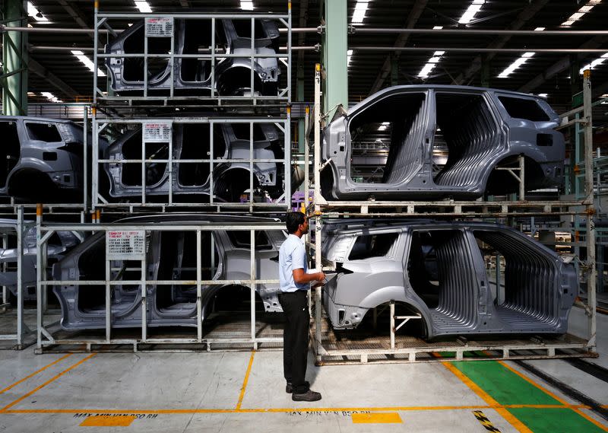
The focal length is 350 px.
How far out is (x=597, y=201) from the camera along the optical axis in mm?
8305

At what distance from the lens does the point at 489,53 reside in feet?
41.9

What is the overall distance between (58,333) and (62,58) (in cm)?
1285

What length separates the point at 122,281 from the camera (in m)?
4.09

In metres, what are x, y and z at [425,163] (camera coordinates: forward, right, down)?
(4.13, 1.44, -0.62)

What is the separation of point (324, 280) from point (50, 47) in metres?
12.1

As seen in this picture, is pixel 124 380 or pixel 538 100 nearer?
pixel 124 380

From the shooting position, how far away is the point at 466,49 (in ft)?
33.8

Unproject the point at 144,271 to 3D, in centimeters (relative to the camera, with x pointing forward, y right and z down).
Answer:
(419, -191, 66)

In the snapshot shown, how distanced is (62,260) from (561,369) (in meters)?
5.89

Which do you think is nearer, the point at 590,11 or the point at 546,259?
the point at 546,259

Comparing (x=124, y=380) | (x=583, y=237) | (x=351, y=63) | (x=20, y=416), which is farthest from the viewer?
(x=351, y=63)

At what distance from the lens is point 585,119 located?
4.18 metres

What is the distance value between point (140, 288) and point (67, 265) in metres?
0.88

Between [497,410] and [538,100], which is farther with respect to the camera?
[538,100]

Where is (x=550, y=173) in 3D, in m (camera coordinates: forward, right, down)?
(4.31, 3.05, -0.54)

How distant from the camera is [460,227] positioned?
4.14 meters

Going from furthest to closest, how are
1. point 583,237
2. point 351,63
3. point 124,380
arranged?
point 351,63
point 583,237
point 124,380

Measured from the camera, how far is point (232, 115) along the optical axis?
218 inches

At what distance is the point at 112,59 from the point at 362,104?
411 centimetres

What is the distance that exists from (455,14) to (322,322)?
10569mm

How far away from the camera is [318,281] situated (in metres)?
3.36

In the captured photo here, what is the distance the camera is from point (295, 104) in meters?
10.6
